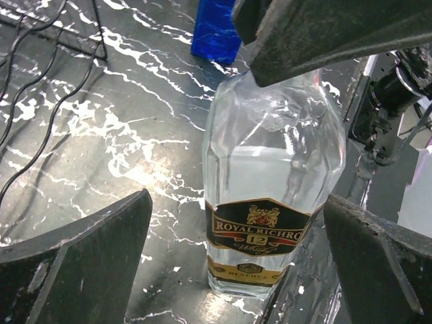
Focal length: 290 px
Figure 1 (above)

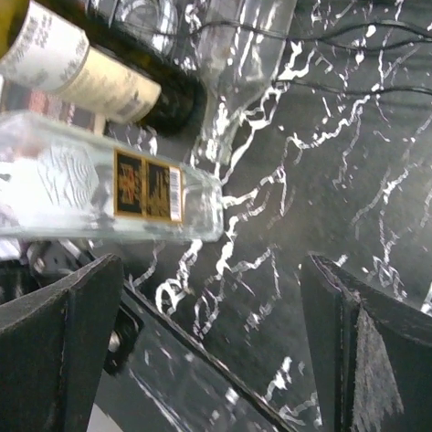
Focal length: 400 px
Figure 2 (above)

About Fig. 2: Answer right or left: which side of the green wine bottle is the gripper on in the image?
right
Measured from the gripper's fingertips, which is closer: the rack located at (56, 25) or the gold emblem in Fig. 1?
gold emblem
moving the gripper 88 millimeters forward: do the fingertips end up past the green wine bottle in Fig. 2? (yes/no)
no
